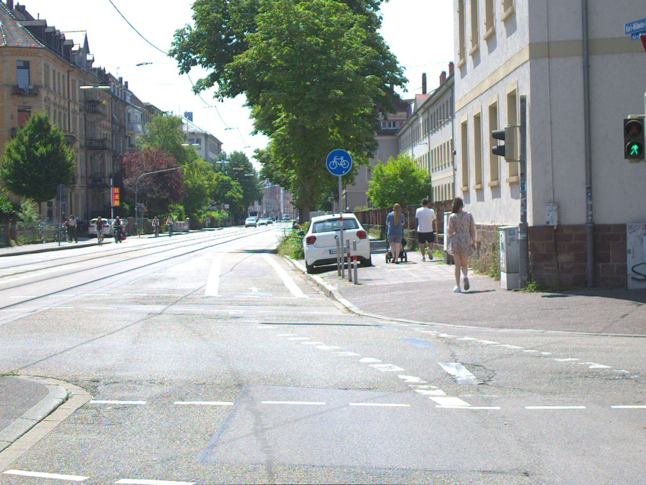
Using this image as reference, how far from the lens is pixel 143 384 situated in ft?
40.2

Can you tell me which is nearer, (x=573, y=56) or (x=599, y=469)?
(x=599, y=469)

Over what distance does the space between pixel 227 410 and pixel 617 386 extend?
12.4 feet

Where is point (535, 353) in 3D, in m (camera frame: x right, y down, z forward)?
(2.32, 1.20, 15.18)

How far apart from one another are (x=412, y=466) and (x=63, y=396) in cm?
374

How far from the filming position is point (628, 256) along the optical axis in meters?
22.8

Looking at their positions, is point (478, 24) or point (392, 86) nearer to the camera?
point (478, 24)

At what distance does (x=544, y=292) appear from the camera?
2296cm

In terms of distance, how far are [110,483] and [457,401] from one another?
4239 millimetres

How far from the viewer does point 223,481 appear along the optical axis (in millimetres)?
7992

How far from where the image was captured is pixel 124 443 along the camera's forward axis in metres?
9.33

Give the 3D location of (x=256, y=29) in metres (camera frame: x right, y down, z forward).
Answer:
(-2.92, -9.24, 60.43)

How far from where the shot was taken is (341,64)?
5791 cm

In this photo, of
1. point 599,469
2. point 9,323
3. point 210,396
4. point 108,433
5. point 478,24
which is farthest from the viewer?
point 478,24

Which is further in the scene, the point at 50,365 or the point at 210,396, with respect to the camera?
the point at 50,365

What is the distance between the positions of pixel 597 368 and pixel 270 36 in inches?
1580

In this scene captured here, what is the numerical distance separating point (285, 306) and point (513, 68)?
22.4ft

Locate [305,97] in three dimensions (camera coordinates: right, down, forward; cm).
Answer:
(-65, -539, 5187)

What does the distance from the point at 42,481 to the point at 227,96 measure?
58.5m

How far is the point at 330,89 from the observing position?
50.9 meters

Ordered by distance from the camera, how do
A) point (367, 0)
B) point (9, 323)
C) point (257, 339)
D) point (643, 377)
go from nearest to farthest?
point (643, 377) → point (257, 339) → point (9, 323) → point (367, 0)

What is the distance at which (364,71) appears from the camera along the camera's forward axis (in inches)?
2004

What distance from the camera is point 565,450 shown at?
30.5ft
